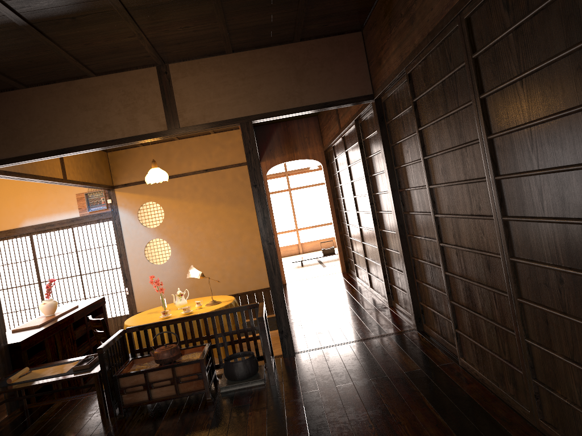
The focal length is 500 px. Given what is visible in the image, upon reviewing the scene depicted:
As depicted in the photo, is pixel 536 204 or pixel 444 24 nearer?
pixel 536 204

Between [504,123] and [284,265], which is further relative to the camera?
[284,265]

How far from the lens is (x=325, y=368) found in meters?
3.76

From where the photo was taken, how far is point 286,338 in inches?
166

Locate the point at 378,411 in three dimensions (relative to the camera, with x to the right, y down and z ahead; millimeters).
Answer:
(498, 1189, 2878)

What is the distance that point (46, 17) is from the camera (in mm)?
2975

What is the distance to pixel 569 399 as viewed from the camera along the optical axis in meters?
2.08

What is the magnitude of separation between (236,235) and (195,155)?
144 centimetres

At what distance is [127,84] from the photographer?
4.19 m

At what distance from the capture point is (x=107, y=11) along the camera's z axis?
3049mm

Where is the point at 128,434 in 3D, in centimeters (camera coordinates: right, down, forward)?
(-104, 147, 322)

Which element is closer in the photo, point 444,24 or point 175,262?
point 444,24

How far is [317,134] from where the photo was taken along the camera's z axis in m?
8.16

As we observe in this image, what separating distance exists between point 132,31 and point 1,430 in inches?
120

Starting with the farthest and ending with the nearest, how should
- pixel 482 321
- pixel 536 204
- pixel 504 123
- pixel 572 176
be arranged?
pixel 482 321 > pixel 504 123 > pixel 536 204 > pixel 572 176

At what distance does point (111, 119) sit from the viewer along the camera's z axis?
4184 millimetres

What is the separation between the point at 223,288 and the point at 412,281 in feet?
14.4

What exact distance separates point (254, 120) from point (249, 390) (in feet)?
6.99

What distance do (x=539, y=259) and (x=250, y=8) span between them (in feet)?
7.91

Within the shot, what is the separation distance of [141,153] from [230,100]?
13.9 feet

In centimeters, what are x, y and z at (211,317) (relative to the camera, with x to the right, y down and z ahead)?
(-66, 94, 416)

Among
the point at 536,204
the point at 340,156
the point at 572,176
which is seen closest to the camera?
the point at 572,176

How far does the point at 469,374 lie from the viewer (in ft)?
10.4
